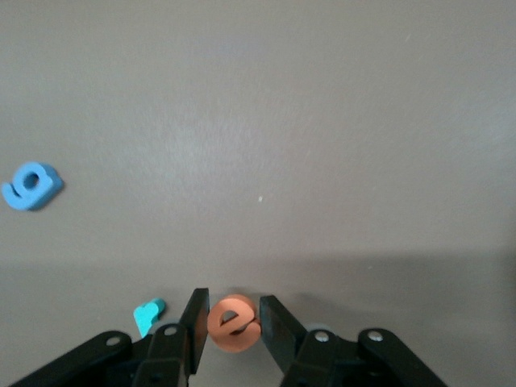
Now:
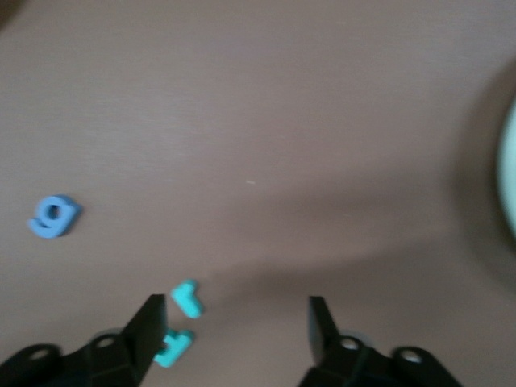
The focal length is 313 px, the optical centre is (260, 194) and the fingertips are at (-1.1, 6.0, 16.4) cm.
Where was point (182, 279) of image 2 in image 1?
[153, 296]
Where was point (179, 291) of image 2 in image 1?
[143, 310]
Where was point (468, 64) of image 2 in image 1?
out of view
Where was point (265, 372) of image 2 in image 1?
out of view
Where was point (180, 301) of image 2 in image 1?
[140, 324]
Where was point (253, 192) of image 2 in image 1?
[261, 210]
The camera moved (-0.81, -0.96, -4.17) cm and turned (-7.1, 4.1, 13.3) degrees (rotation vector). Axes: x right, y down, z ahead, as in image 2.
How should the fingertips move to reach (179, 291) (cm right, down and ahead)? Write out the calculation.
In image 1: (143, 310)
Lens distortion: small
Corrected for the turn = (143, 310) rotated by (7.1, -4.1, -13.3) degrees = (148, 296)
Parallax in x = 148 - 179 = -31 px
Pixels from centre = 148 - 260 = -112 px
Depth = (focal length * move right - pixels from centre * move ahead) / parallax = (313 * (-0.81) - (-112) * (-4.17)) / (-31) = (-253.53 - 467.04) / (-31) = -720.57 / (-31) = 23.2 cm
Right of the camera = (x - centre x) * depth / focal length = (179 - 260) * 23.2 / 313 = -6.0 cm
Down from the camera = (y - centre y) * depth / focal length = (291 - 194) * 23.2 / 313 = 7.2 cm
Offset = (right, down, depth) - fingertips = (-6.0, 7.2, 23.2) - (-1.1, 6.0, 16.4) = (-4.9, 1.2, 6.8) cm
Would closing now pinch that exact spot? no
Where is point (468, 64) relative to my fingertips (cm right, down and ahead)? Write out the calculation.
In image 1: out of view, so can't triangulate
Depth by eye ≈ 20.9 cm
Right of the camera ≈ 14.1 cm
Down from the camera ≈ -8.8 cm
Offset = (right, down, depth) - fingertips = (14.1, -8.8, 20.9) - (-1.1, 6.0, 16.4) = (15.2, -14.8, 4.5) cm
Would closing now pinch that exact spot? no
